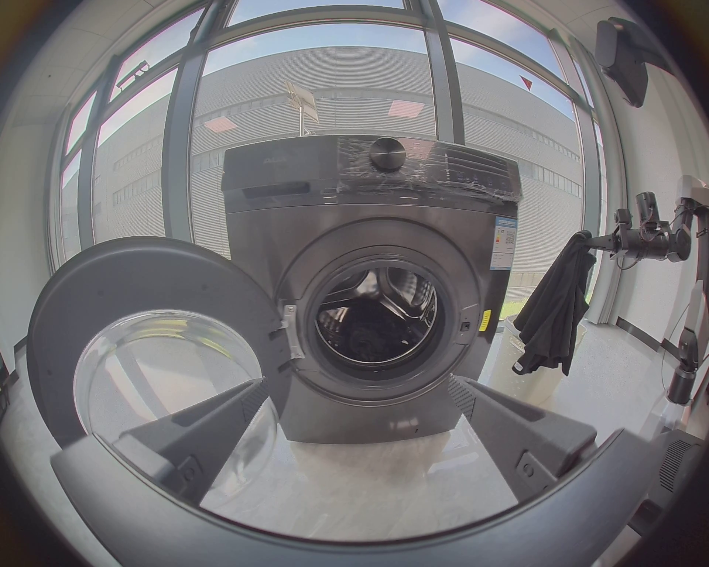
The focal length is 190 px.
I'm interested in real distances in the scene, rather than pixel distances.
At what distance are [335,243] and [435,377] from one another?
0.416 m

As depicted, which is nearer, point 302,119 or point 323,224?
point 323,224

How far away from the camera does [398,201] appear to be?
1.002 feet

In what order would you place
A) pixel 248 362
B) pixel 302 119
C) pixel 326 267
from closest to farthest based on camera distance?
pixel 248 362
pixel 326 267
pixel 302 119

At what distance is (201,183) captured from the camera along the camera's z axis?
0.852m

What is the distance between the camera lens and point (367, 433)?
1.651 feet

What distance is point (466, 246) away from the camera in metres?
0.335

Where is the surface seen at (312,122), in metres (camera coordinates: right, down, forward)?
(-0.210, -0.827, 0.798)

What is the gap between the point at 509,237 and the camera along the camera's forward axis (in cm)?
33.1

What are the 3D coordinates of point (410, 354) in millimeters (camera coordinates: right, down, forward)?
(154, 195, 495)

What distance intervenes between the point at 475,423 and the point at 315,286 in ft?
1.067

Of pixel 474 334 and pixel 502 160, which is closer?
pixel 502 160

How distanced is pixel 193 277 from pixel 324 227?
0.698 feet

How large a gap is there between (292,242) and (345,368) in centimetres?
33.1

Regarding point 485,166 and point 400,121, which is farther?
point 400,121

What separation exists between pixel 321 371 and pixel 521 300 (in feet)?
4.881

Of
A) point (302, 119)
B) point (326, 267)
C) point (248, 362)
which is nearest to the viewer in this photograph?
point (248, 362)

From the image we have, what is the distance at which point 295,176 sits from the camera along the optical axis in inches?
11.05

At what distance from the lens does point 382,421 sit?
18.98 inches

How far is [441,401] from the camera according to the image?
1.540ft

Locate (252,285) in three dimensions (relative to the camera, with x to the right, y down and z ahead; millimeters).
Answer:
(-158, 4, 279)

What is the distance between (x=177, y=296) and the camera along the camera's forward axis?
0.184 metres

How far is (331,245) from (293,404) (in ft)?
1.403
